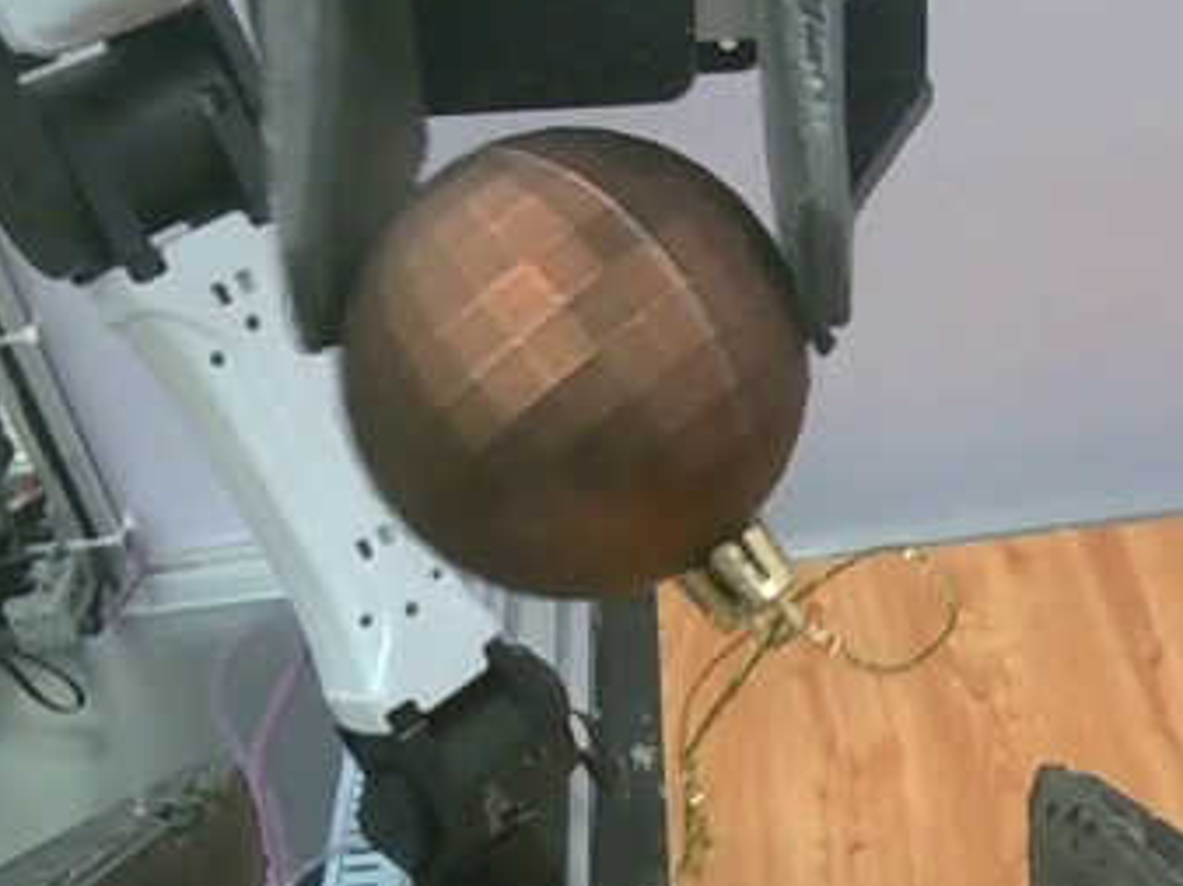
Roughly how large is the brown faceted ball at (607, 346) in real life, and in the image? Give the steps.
True size ≈ 4.5 cm
Opposite edges: (368, 466), (782, 260)
Apparent size = √((782 - 368)² + (466 - 260)²) = 462 px
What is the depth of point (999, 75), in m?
0.77
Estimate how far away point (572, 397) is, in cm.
13.4
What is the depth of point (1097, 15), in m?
0.76
